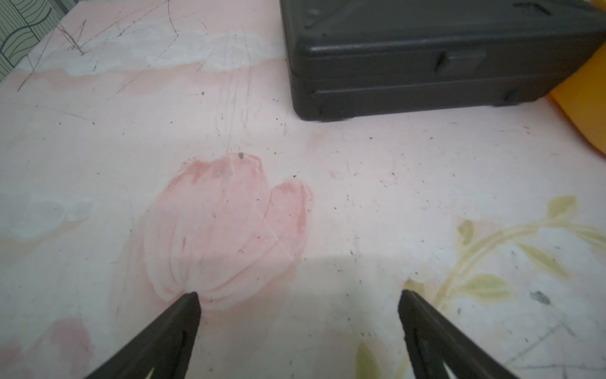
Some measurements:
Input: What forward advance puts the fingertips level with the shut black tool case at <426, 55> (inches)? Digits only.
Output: 4.0
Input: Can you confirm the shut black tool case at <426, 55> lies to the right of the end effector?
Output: yes
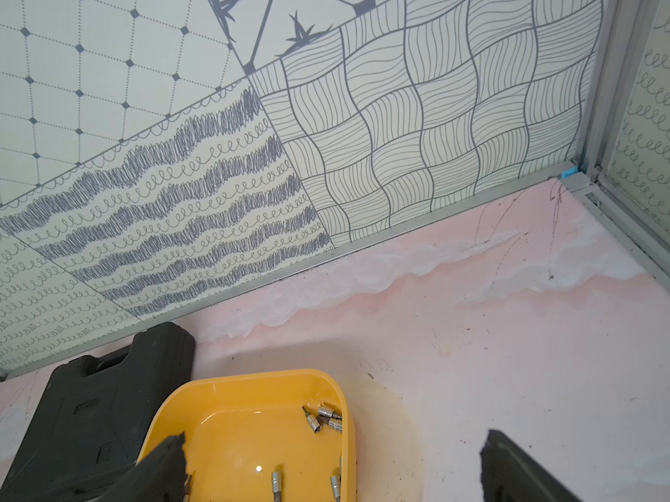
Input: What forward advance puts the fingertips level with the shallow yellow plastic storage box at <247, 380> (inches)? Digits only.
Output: 8.0
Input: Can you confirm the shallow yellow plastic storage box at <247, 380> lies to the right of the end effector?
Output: no
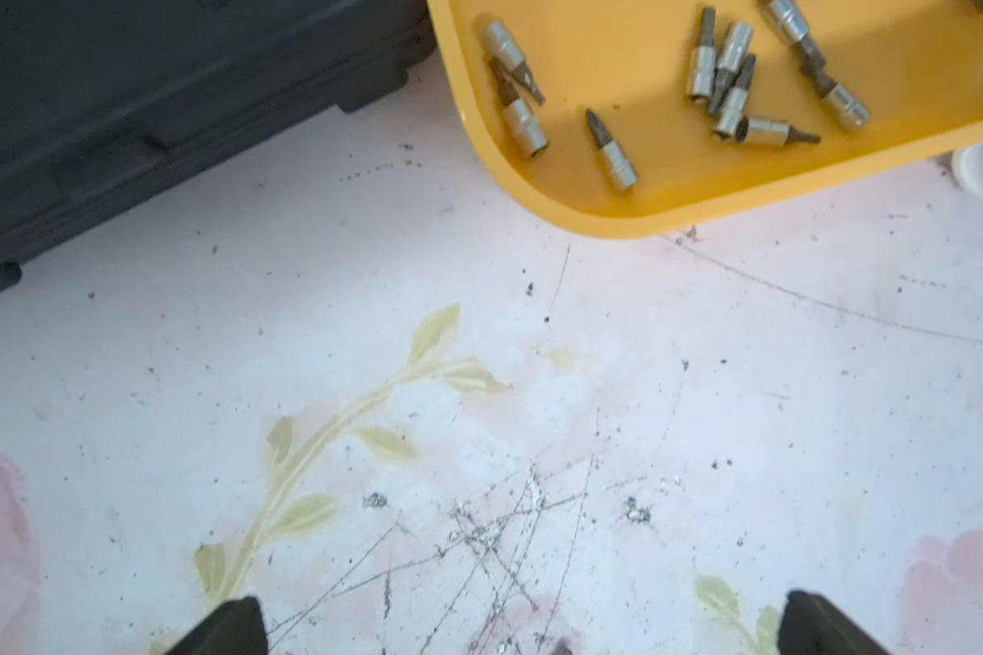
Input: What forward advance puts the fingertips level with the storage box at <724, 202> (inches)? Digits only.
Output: 3.9
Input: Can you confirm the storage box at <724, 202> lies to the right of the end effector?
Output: yes
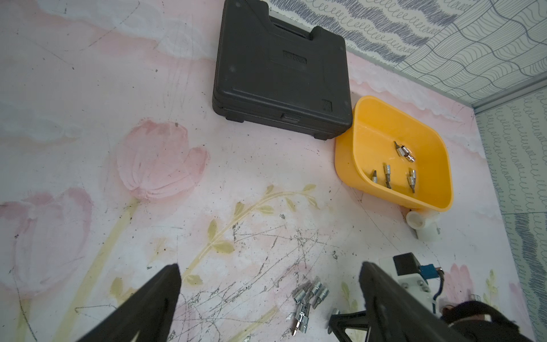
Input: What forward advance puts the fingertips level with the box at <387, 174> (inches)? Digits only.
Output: 11.4
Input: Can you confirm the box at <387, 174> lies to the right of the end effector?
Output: yes
